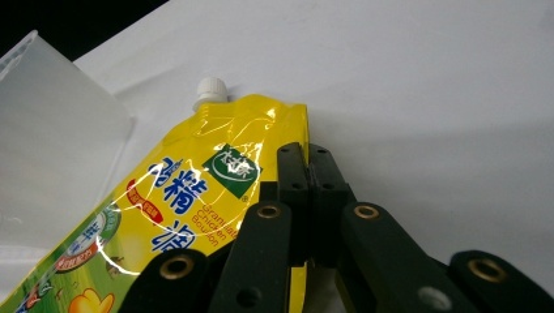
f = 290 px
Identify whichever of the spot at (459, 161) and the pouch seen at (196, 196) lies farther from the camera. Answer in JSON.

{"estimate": "pouch seen at (196, 196)"}

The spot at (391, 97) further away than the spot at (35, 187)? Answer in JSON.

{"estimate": false}

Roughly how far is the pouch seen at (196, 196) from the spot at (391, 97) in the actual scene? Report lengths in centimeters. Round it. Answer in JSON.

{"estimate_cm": 11}

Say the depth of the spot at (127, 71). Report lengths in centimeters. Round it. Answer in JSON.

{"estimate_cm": 34}

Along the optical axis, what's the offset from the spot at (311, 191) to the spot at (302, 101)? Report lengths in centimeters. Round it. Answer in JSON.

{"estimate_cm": 8}

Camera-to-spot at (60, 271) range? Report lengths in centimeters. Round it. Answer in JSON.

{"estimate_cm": 15}

